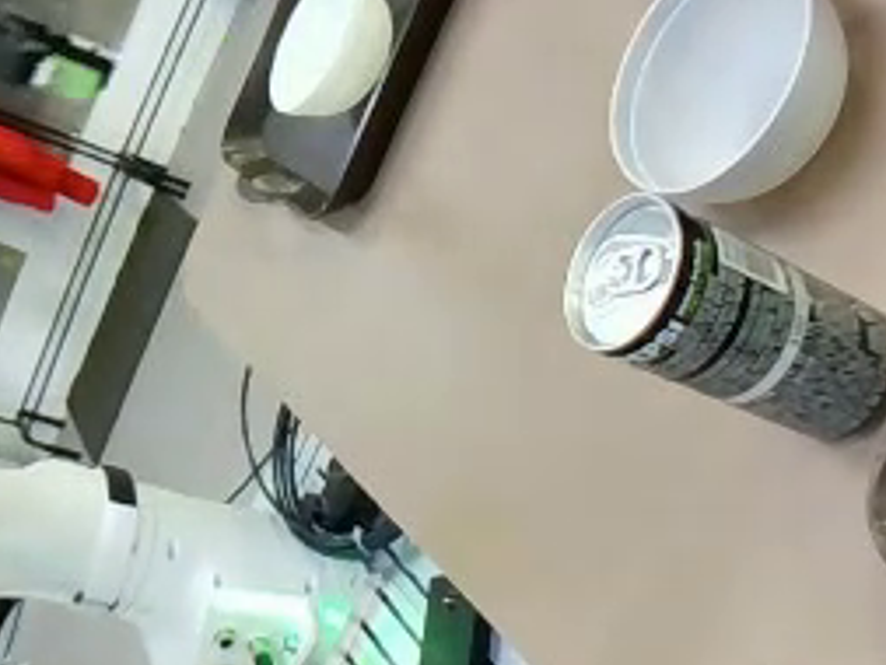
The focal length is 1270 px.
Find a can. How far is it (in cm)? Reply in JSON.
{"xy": [677, 295], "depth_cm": 36.5}
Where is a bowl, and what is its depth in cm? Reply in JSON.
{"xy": [737, 61], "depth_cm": 52.8}
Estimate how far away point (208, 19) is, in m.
4.428
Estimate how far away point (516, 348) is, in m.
0.633
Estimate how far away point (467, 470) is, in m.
0.636
